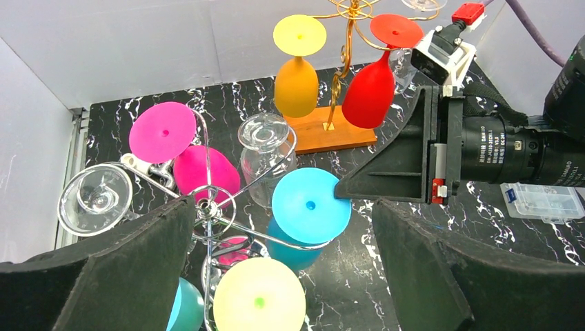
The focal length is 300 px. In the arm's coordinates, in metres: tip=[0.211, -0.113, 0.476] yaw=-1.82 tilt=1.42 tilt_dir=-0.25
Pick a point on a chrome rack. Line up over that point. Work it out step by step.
Chrome rack: pixel (207, 207)
Going straight down, the gripper lands at: (276, 264)
Offset right in the image ≈ -0.067 m
Offset up in the image ≈ 0.053 m
Image right, in the arm's axes = (cos(yaw), sin(yaw)) = (cos(-1.82), sin(-1.82)) = (-0.247, -0.969)
Image up, in the arm's axes = (-sin(yaw), cos(yaw)) = (0.969, -0.247)
Move = offset right × image right + offset up × image up = -0.067 × (-0.247, -0.969) + 0.053 × (0.969, -0.247) = (0.068, 0.052) m
Goal = tip + move = (0.211, -0.113) + (0.068, 0.052) = (0.279, -0.061) m
Length of the move = √(0.068² + 0.052²) = 0.086 m
Lined up already (within 0.02 m)? 0.086 ≥ 0.02, so no
